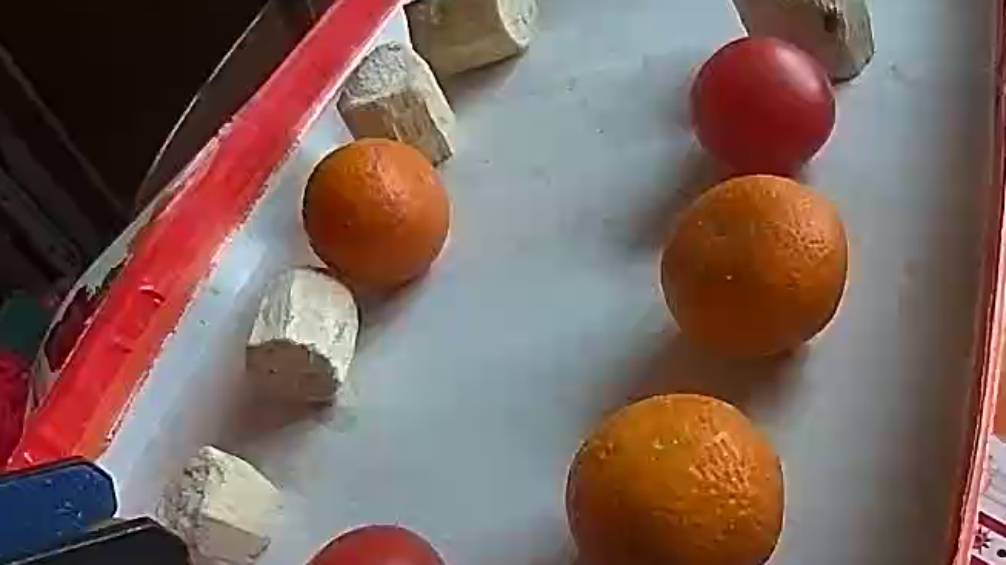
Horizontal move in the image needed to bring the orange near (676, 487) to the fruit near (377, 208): left.
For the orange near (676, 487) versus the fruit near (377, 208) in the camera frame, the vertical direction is down.
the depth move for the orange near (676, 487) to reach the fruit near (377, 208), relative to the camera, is farther
